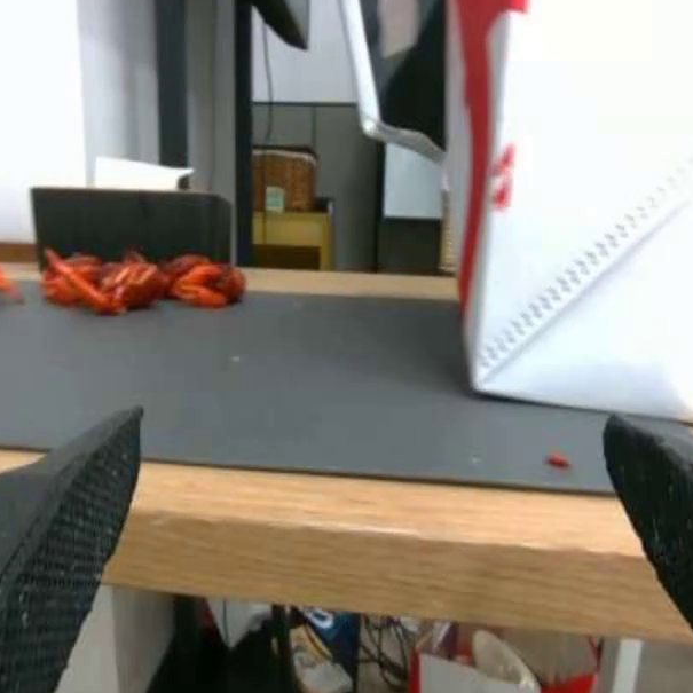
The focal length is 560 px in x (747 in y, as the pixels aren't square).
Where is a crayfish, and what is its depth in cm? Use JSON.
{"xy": [128, 283], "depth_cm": 46.0}
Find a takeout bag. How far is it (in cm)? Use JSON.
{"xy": [660, 149], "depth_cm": 24.2}
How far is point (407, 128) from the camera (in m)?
1.131
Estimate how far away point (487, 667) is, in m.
1.085
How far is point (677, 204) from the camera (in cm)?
24.5
